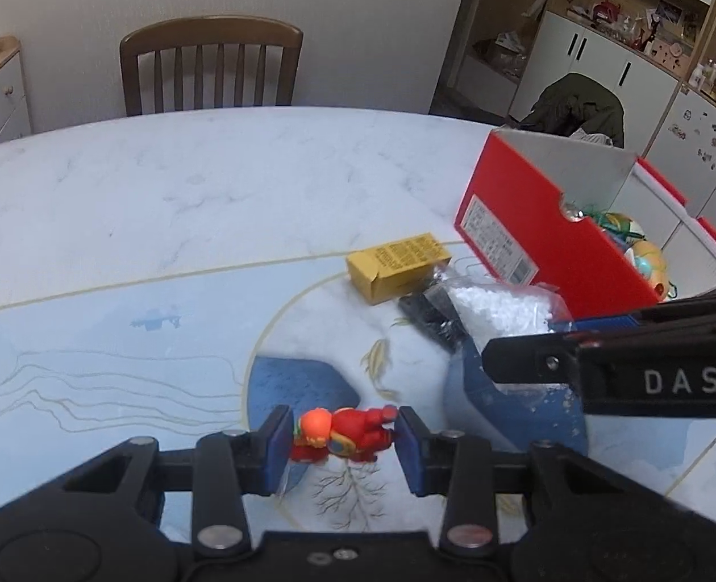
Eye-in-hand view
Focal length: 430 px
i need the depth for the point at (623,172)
The camera is 44.4 cm from the point at (623,172).
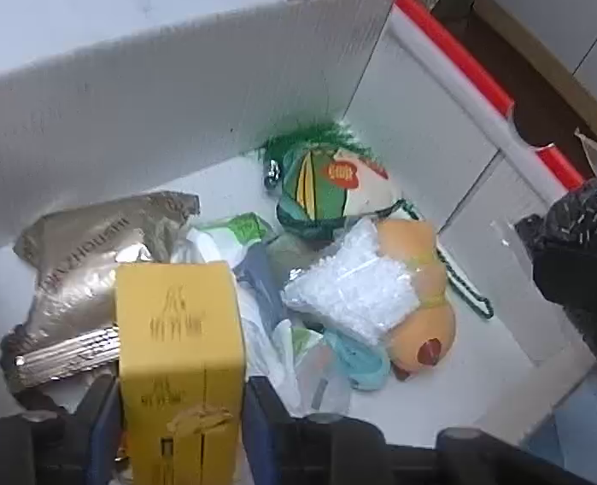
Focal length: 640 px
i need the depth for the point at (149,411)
The camera is 13.7 cm from the point at (149,411).
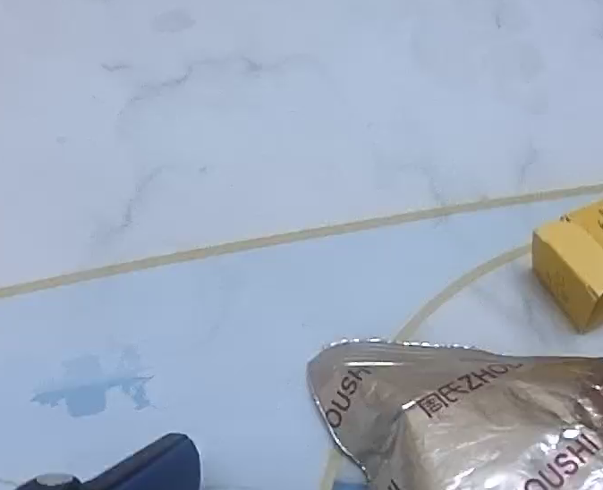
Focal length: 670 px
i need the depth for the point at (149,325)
The camera is 19.6 cm from the point at (149,325).
